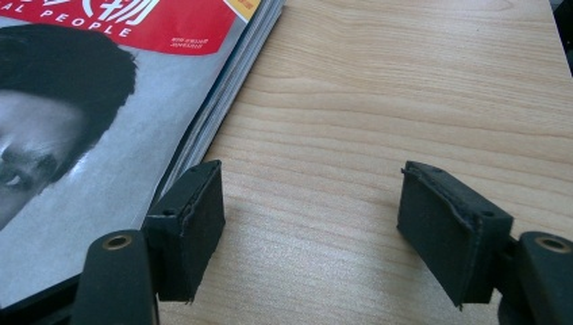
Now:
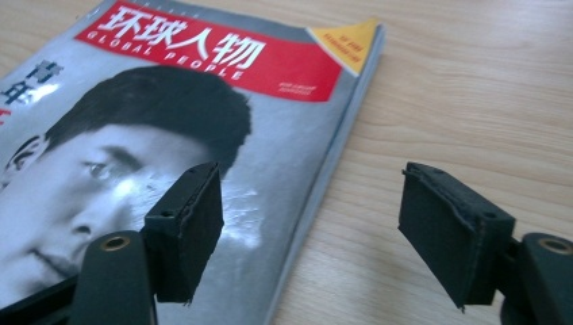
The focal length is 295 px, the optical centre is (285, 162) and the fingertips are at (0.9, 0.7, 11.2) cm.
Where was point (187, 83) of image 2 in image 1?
[65, 42]
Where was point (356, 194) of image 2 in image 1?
[247, 149]
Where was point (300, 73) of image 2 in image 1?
[194, 27]
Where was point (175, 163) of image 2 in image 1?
[41, 130]
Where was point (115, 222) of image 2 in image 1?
out of view
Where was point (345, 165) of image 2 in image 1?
[237, 121]
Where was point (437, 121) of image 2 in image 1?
[340, 70]
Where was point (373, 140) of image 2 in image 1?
[271, 93]
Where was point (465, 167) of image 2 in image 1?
[366, 114]
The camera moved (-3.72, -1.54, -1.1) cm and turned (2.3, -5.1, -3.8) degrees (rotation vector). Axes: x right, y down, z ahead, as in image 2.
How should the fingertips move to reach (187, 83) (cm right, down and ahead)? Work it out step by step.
Match in image 1: (65, 42)
Lens distortion: small
With the camera's turn undone = (65, 42) rotated by (-2.3, 5.1, 3.8) degrees = (114, 50)
Shift in x = 114 - 187 = -73 px
Pixels from centre = 114 - 285 = -171 px
Depth = (focal length · move right - pixels from centre · move ahead) / shift = (295 · (-3.72) - (-171) · (-1.1)) / (-73) = (-1097.4 - 188.1) / (-73) = -1285.5 / (-73) = 17.6 cm
Right of the camera = (x - centre x) · depth / focal length = (187 - 285) · 17.6 / 295 = -5.8 cm
Down from the camera = (y - centre y) · depth / focal length = (83 - 162) · 17.6 / 295 = -4.7 cm
From the fingertips = (right, down, depth) - fingertips = (-5.8, -4.7, 17.6) - (0.9, 0.7, 11.2) = (-6.7, -5.4, 6.4) cm
If I closed now, would that point be between the fingertips? no
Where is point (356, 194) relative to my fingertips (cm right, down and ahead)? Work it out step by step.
Match in image 1: (247, 149)
Lens distortion: small
With the camera's turn undone = (247, 149) rotated by (-2.3, 5.1, 3.8) degrees = (274, 159)
Shift in x = 274 - 356 = -82 px
Pixels from centre = 274 - 285 = -11 px
Depth = (focal length · move right - pixels from centre · move ahead) / shift = (295 · (-3.72) - (-11) · (-1.1)) / (-82) = (-1097.4 - 12.1) / (-82) = -1109.5 / (-82) = 13.5 cm
Right of the camera = (x - centre x) · depth / focal length = (356 - 285) · 13.5 / 295 = 3.2 cm
Down from the camera = (y - centre y) · depth / focal length = (194 - 162) · 13.5 / 295 = 1.5 cm
From the fingertips = (right, down, depth) - fingertips = (3.2, 1.5, 13.5) - (0.9, 0.7, 11.2) = (2.3, 0.8, 2.3) cm
If I closed now, would that point be between the fingertips? no
